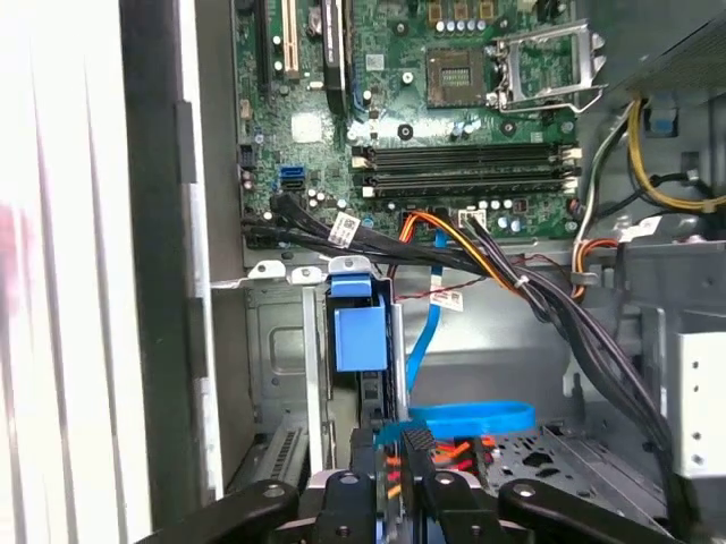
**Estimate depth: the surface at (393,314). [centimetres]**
Estimated at 19.9 centimetres.

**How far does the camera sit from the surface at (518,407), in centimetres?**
Approximately 20.7 centimetres.

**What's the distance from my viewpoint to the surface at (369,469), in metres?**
0.124 metres or so.

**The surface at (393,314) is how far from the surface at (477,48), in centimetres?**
I get 23.2 centimetres.

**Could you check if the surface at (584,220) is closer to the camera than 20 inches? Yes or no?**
yes

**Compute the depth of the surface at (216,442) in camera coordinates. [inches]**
About 7.0 inches from the camera.

